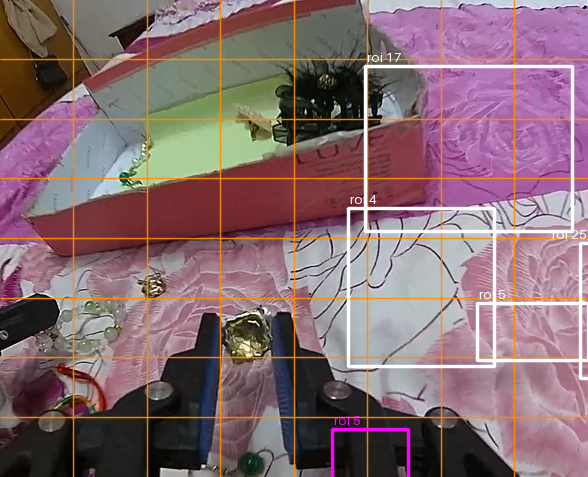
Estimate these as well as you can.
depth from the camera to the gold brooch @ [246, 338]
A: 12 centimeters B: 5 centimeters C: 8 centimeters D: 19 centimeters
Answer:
A
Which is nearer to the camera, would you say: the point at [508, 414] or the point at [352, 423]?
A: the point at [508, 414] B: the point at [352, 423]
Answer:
B
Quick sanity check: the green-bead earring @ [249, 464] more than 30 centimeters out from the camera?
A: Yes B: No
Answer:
B
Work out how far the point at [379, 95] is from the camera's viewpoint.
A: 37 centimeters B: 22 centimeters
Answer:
B
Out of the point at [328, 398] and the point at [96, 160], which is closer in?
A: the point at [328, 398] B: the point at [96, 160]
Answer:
A
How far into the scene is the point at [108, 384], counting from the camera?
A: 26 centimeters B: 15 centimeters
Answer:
B
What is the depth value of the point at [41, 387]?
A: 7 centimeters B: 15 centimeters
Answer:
B
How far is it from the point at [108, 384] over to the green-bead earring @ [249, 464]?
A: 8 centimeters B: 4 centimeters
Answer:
A
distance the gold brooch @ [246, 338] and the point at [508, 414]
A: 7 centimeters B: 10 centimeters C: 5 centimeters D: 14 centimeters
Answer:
B
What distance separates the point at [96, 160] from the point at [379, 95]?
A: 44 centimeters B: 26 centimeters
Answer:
B
